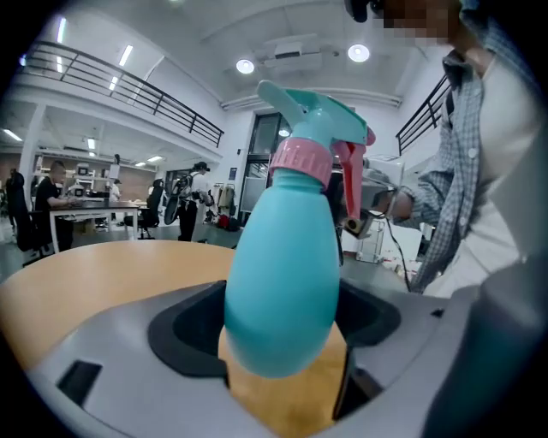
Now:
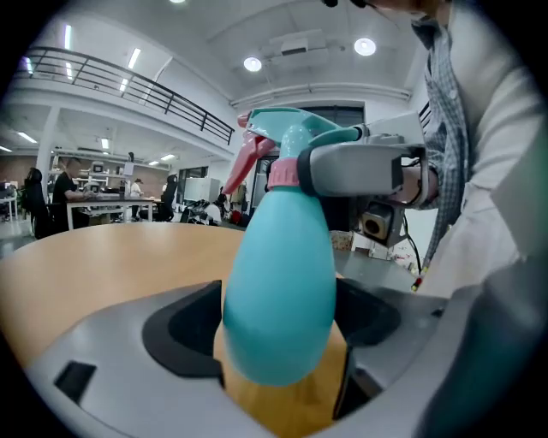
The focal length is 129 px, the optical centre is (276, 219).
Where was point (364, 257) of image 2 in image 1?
[351, 260]
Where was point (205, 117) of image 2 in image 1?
[195, 119]
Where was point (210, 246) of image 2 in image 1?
[204, 272]
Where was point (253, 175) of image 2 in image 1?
[241, 179]
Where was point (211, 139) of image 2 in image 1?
[199, 141]
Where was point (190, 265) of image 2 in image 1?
hidden
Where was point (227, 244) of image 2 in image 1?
[221, 267]
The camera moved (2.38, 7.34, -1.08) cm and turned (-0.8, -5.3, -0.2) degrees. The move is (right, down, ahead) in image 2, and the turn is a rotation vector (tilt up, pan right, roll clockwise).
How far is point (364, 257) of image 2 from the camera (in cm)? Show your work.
In image 1: (351, 260)
Lens distortion: too large to triangulate
Depth ≈ 220.3 cm
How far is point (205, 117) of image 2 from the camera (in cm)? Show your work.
In image 1: (195, 119)
Lens distortion: too large to triangulate
Depth ≈ 293.7 cm
